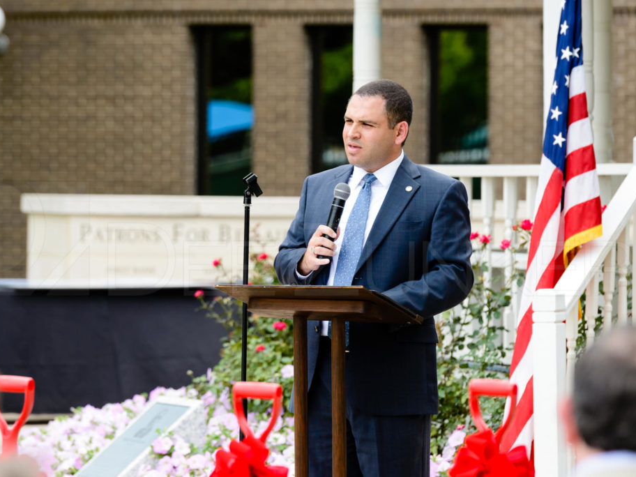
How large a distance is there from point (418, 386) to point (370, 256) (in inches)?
18.4

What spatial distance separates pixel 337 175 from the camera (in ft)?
21.3

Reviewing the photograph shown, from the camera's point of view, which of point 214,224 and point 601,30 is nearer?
point 601,30

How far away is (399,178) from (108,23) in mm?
17978

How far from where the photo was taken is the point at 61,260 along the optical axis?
63.8 ft

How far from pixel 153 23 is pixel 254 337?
1236 cm

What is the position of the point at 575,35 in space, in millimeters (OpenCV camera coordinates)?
(1273, -1004, 8854)

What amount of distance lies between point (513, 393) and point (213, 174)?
19.7 metres

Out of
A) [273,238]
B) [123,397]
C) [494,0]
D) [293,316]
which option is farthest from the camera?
[494,0]

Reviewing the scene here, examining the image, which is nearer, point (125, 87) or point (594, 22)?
point (594, 22)

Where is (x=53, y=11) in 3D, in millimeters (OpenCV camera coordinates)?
(-3522, -3021, 23801)

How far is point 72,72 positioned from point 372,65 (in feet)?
40.5

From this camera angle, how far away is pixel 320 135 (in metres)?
24.0

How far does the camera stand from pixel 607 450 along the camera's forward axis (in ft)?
8.98

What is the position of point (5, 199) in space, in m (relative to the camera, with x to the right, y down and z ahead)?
(-4.17, -0.52, 23.81)

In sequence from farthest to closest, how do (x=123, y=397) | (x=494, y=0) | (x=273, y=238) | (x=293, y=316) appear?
(x=494, y=0) → (x=273, y=238) → (x=123, y=397) → (x=293, y=316)

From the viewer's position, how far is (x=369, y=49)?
12.0m

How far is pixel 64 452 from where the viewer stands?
10.4 meters

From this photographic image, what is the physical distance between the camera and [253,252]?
44.5 ft

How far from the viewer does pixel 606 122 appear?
526 inches

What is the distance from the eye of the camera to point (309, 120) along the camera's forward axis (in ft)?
77.5

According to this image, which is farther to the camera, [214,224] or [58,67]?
[58,67]

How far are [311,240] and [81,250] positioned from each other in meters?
14.4
